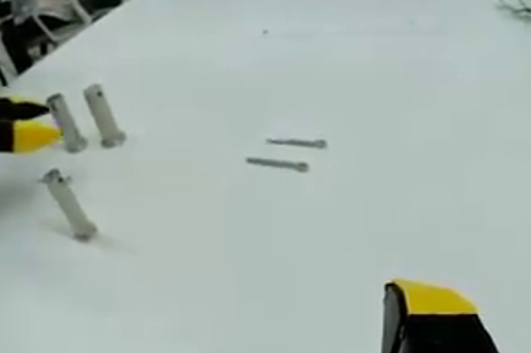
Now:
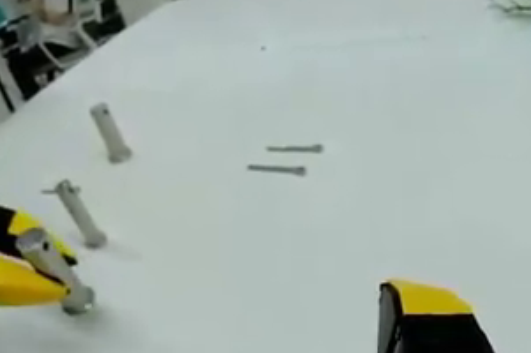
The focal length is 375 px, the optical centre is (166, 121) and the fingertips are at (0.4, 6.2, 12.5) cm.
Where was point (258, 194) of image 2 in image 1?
[256, 188]
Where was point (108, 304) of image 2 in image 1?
[98, 298]
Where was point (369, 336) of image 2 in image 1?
[373, 336]
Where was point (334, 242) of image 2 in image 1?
[335, 245]
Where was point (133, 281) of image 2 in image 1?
[124, 275]
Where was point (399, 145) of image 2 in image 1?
[404, 144]
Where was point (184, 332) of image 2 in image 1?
[177, 332]
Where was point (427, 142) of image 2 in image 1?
[433, 143]
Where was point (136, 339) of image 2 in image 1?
[126, 334]
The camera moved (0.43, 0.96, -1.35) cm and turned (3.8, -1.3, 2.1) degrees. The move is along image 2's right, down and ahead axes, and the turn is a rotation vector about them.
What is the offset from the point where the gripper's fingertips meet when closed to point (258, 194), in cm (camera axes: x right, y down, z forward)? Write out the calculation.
In image 1: (256, 188)
Lens distortion: small
Without the rotation = (256, 188) rotated by (-3.8, 1.3, -2.1) degrees = (269, 211)
Shift in y = 211 - 194 = 17 px
Pixels from centre = 211 - 121 = 90 px
Depth = (focal length · move down - pixels from centre · move ahead) / shift = (375 · 0.96 - 90 · (-1.35)) / 17 = (360 - (-121.5)) / 17 = 481.5 / 17 = 28.3 cm
Right of the camera ≈ 7.2 cm
Down from the camera ≈ 5.7 cm
From the fingertips = (right, down, depth) - fingertips = (7.2, 5.7, 28.3) - (0.4, 6.2, 12.5) = (6.8, -0.5, 15.8) cm
Between the fingers? no
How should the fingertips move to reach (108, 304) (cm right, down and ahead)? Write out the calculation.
In image 1: (98, 298)
Lens distortion: large, but it mostly cancels out here
Without the rotation = (98, 298) rotated by (-3.8, 1.3, -2.1) degrees = (112, 331)
Shift in y = 331 - 304 = 27 px
Pixels from centre = 331 - 121 = 210 px
Depth = (focal length · move down - pixels from centre · move ahead) / shift = (375 · 0.96 - 210 · (-1.35)) / 27 = (360 - (-283.5)) / 27 = 643.5 / 27 = 23.8 cm
Right of the camera ≈ -4.1 cm
Down from the camera ≈ 12.7 cm
From the fingertips = (right, down, depth) - fingertips = (-4.1, 12.7, 23.8) - (0.4, 6.2, 12.5) = (-4.5, 6.5, 11.3) cm
Between the fingers? no
